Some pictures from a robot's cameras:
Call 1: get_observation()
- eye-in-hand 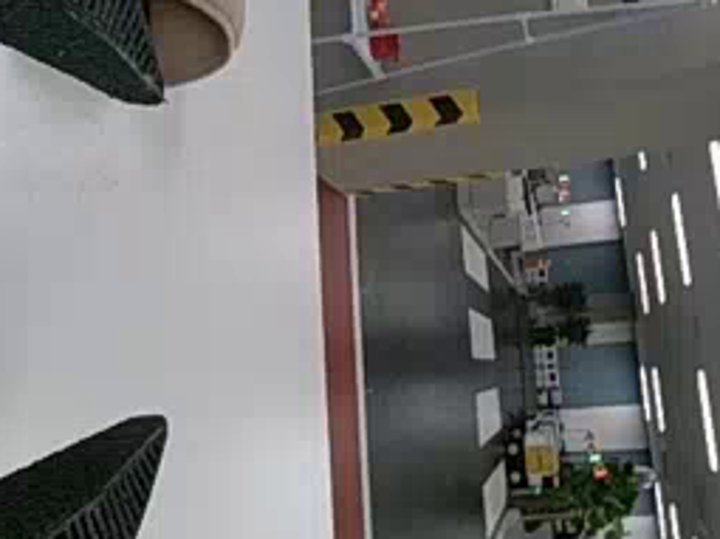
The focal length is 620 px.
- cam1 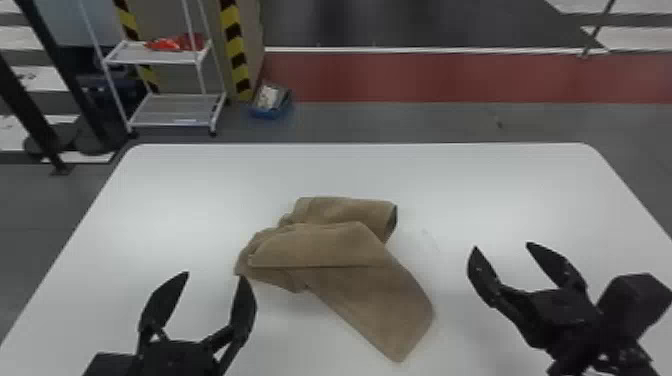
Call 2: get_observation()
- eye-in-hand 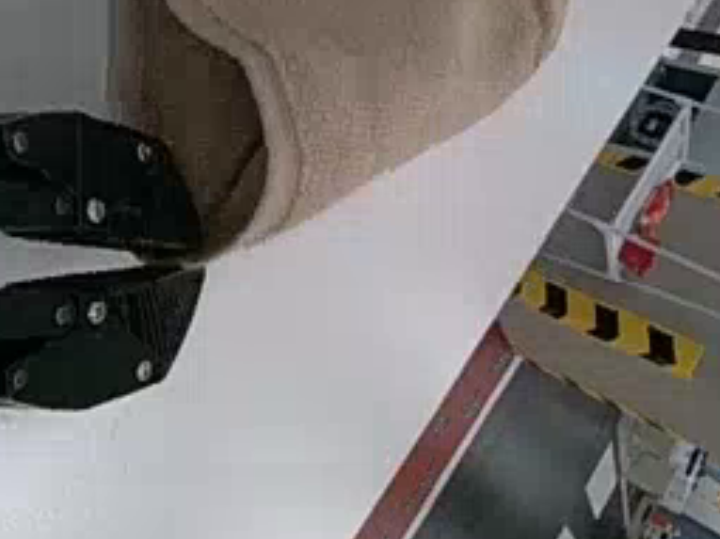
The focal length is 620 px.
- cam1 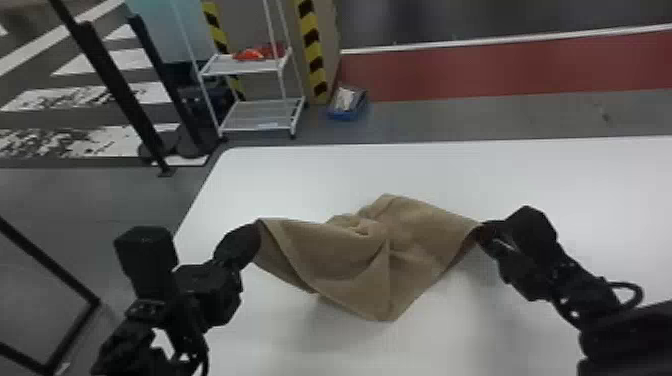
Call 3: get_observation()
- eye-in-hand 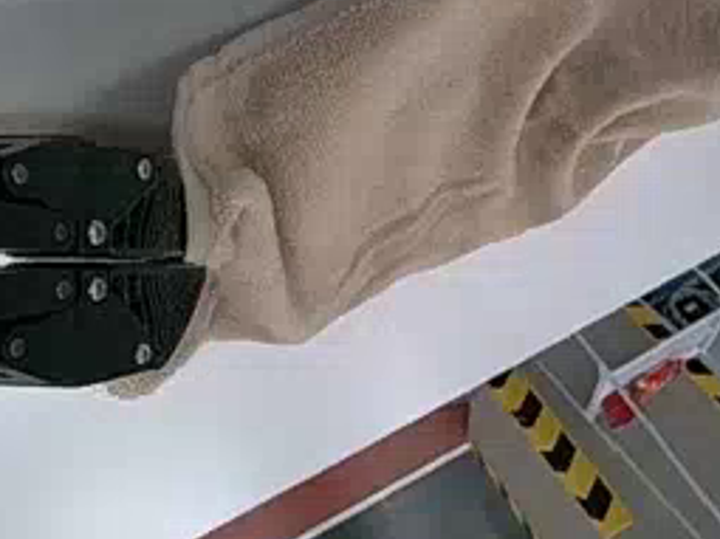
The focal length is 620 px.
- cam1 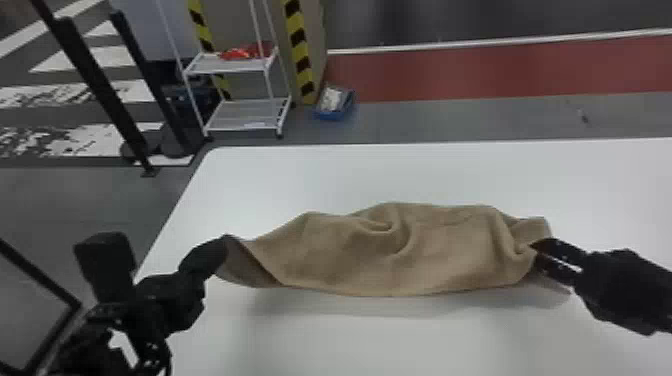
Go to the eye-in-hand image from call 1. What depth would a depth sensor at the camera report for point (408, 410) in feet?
12.9
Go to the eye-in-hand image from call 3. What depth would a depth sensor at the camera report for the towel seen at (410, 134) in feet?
1.0
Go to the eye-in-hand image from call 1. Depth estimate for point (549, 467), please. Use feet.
27.0
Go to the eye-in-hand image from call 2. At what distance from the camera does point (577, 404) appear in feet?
14.3
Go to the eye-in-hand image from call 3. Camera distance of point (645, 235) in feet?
1.8
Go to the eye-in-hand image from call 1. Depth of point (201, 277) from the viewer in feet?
1.4
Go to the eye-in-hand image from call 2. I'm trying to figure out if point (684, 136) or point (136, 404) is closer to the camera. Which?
point (136, 404)
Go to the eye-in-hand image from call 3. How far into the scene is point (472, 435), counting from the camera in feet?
9.4
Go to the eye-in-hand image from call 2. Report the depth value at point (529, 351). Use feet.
8.9
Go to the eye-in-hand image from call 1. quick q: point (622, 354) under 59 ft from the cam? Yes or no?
Yes.
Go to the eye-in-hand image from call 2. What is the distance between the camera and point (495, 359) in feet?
9.2
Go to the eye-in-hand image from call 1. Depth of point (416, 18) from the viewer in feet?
7.6
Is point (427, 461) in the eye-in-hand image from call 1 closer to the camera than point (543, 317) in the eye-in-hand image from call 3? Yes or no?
No.
